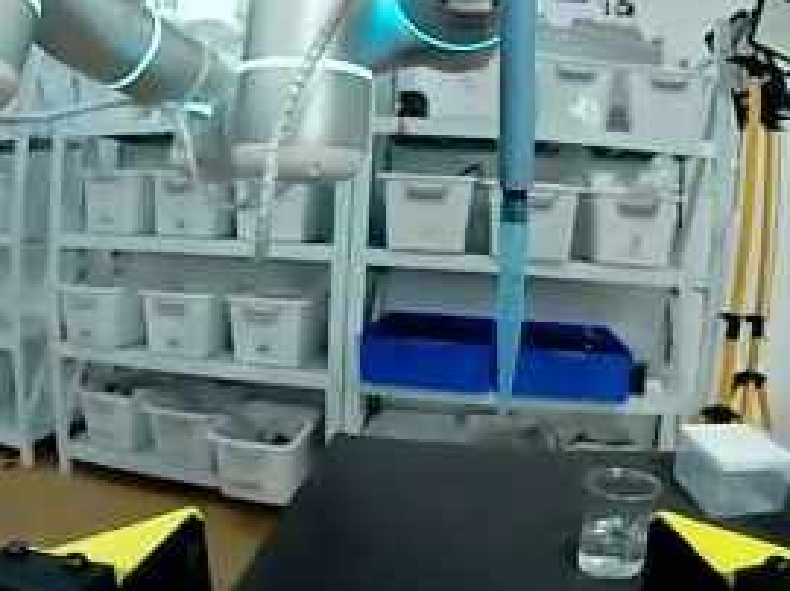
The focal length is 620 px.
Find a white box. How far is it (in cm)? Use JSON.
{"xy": [428, 206], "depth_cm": 184.9}
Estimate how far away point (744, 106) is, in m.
1.860
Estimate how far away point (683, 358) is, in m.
2.296
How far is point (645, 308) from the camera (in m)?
2.381
